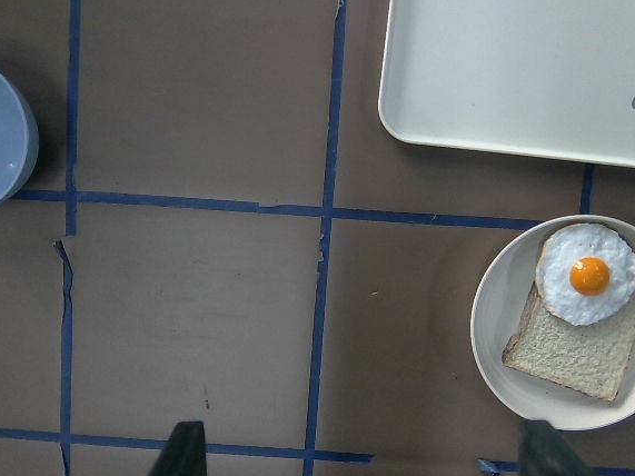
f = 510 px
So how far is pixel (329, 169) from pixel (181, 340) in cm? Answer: Approx. 21.6 centimetres
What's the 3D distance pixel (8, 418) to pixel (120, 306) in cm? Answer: Approx. 16.1 centimetres
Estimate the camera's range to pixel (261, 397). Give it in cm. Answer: Approx. 49.7 centimetres
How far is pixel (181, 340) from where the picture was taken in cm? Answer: Approx. 49.3 centimetres
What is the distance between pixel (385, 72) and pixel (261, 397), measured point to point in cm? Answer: Approx. 32.5 centimetres
